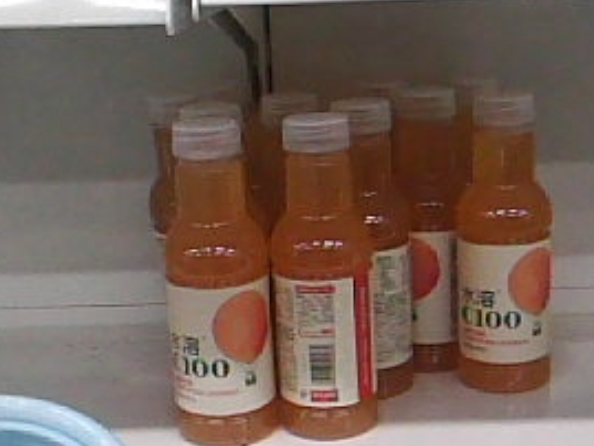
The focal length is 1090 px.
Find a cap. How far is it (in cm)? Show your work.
Location: (310, 131)
Opposite edges: (283, 133), (347, 133)
Size in pixels = 347 − 283 = 64 px
True size ≈ 3.7 cm
Distance = focal length × true size / size in pixels = 1090 × 3.7 / 64 = 63.0 cm
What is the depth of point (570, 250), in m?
0.87
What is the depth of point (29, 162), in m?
0.86
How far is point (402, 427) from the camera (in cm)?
69.2
